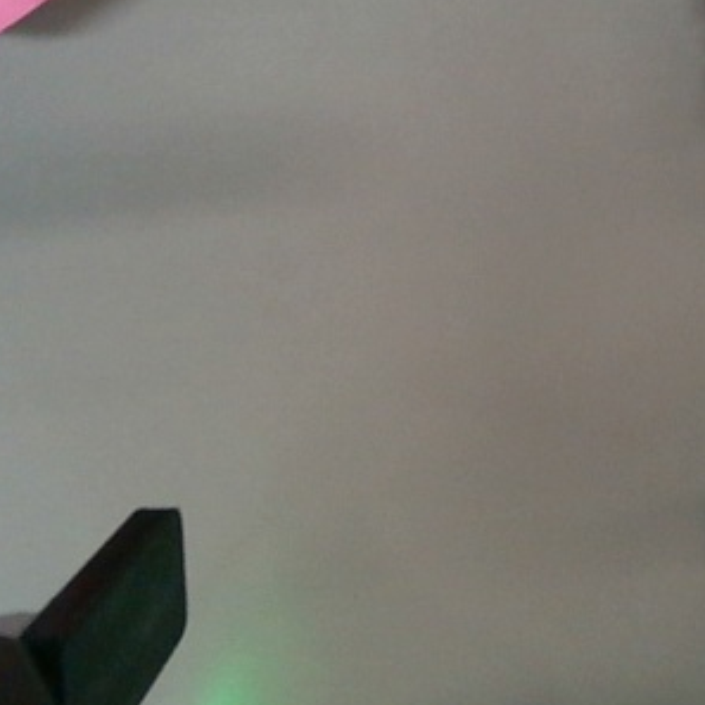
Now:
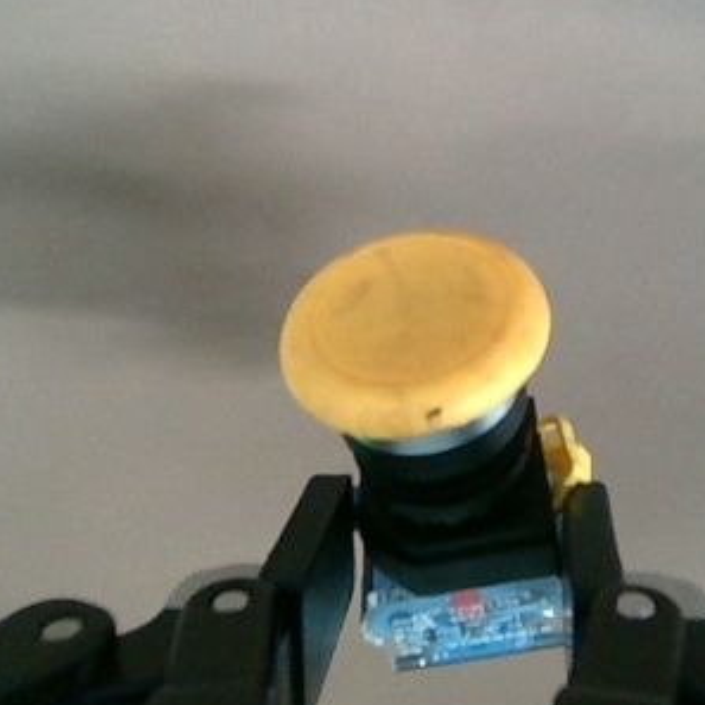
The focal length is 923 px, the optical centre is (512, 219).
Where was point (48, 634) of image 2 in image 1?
on the gripper
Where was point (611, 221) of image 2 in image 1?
out of view
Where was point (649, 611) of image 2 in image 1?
on the gripper
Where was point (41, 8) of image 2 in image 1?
out of view
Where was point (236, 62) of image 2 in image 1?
out of view
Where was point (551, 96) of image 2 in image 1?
out of view
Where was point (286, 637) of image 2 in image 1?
on the gripper
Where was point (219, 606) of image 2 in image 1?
on the gripper
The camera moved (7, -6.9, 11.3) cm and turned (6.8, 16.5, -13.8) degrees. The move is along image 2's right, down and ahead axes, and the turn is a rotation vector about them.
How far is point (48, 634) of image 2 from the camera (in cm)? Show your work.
Match in image 1: it moves with the camera, so can't triangulate
Depth by eye ~ 10.8 cm
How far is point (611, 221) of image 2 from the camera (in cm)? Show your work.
Match in image 1: out of view, so can't triangulate
Depth by eye ~ 25.7 cm
